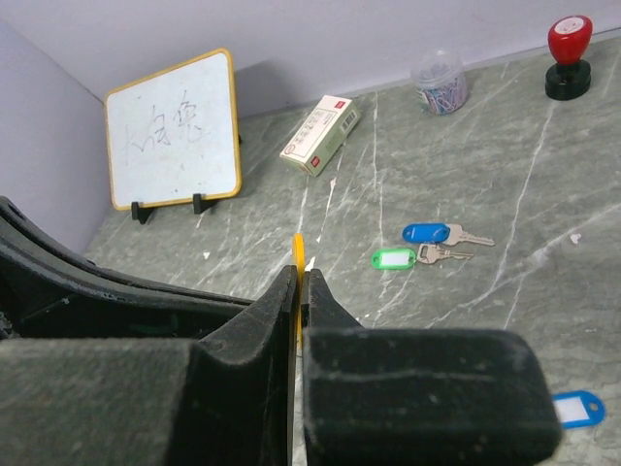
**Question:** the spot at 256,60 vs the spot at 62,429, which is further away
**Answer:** The spot at 256,60.

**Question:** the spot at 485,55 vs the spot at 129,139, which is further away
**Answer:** The spot at 129,139.

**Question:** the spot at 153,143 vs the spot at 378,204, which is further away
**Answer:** The spot at 153,143.

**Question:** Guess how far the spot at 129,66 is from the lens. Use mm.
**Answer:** ~674 mm.

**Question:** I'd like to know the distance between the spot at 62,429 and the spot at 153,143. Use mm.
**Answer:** ~661 mm.

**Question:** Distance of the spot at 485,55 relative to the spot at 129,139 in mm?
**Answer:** ~572 mm.

